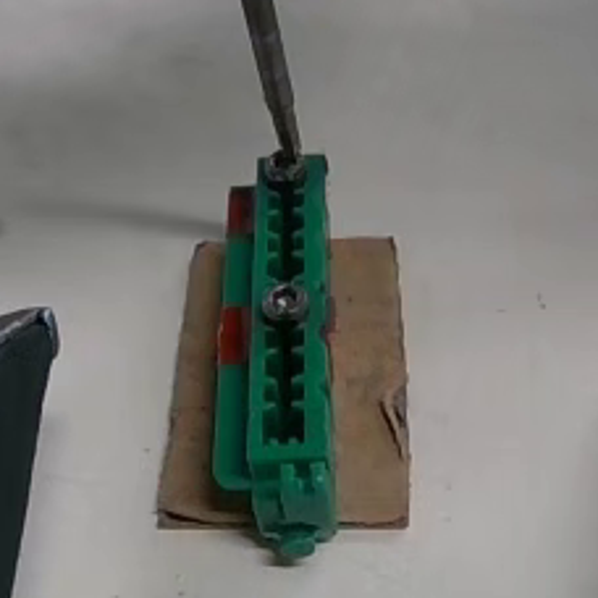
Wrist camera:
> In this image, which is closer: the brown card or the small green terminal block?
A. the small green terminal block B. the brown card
A. the small green terminal block
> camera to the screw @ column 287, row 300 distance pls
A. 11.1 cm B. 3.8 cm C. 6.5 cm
A. 11.1 cm
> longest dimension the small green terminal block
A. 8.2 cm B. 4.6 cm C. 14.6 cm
B. 4.6 cm
